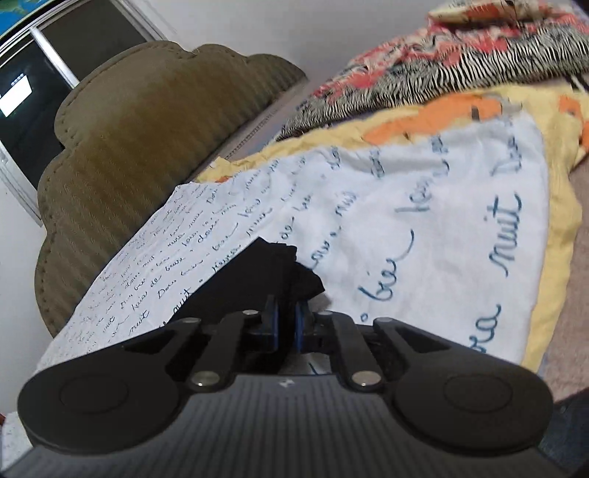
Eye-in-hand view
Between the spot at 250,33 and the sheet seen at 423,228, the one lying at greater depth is the spot at 250,33.
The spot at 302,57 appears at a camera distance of one hundred sixty-four centimetres.
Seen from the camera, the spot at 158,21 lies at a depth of one hundred ten centimetres.
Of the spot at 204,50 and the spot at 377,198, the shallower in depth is the spot at 377,198.
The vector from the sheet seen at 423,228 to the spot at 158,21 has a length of one hundred seventy-five centimetres.
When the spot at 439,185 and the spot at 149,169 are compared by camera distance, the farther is the spot at 149,169.
